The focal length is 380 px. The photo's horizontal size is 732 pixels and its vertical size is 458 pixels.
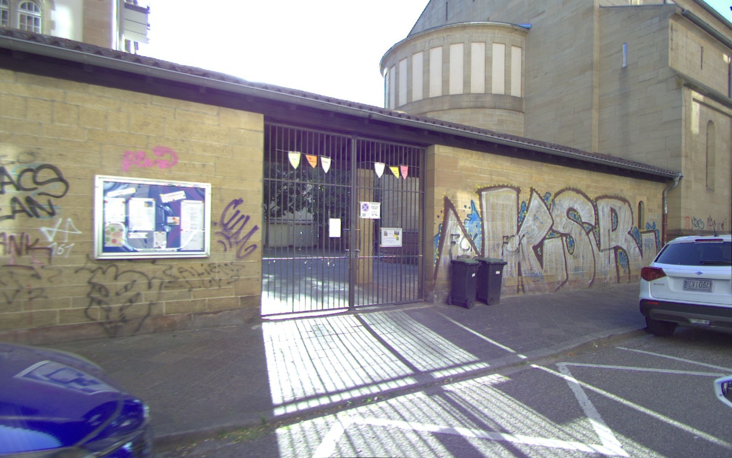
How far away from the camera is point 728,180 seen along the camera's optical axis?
14840 mm

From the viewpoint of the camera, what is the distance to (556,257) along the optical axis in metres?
9.82

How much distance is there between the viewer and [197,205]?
5.41 meters

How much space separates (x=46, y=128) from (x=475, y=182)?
286 inches

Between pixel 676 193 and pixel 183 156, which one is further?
pixel 676 193

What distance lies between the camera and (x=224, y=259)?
563 centimetres

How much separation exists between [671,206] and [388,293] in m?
10.8

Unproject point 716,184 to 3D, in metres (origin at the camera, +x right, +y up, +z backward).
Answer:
(13.38, 1.76, -14.45)

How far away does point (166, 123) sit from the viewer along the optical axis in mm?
5189

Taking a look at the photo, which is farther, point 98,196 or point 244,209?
point 244,209

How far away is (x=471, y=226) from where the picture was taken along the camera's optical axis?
323 inches

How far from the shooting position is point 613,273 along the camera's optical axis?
1128 centimetres

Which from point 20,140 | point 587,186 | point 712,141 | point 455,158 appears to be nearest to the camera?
point 20,140

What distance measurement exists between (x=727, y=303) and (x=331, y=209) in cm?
2485

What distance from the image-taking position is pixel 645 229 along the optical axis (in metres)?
12.3

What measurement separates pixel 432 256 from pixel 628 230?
7.93 meters

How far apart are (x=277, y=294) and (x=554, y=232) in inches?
280

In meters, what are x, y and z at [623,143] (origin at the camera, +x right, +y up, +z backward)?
(9.44, 3.14, -13.93)

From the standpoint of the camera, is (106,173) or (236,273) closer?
(106,173)

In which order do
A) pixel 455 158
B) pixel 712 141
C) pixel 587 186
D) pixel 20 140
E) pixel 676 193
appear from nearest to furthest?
pixel 20 140
pixel 455 158
pixel 587 186
pixel 676 193
pixel 712 141

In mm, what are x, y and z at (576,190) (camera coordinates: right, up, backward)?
(5657, 1086, -10238)

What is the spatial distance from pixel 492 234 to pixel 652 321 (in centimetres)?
337

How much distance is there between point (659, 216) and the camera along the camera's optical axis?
41.3 ft
